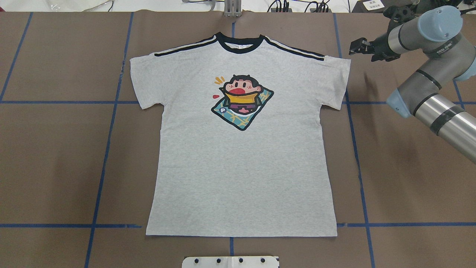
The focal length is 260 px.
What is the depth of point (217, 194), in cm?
78.7
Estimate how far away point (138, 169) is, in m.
0.82
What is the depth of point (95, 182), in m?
0.80
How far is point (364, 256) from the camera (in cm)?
73.2
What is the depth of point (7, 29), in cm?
99.0
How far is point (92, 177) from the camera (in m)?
0.80
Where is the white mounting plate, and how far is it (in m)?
(209, 261), 0.708 m
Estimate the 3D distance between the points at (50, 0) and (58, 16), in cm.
26.4
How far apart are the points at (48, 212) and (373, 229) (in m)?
0.95
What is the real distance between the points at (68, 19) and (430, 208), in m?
1.44
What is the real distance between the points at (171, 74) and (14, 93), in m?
0.54
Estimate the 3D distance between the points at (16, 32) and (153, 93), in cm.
60.8
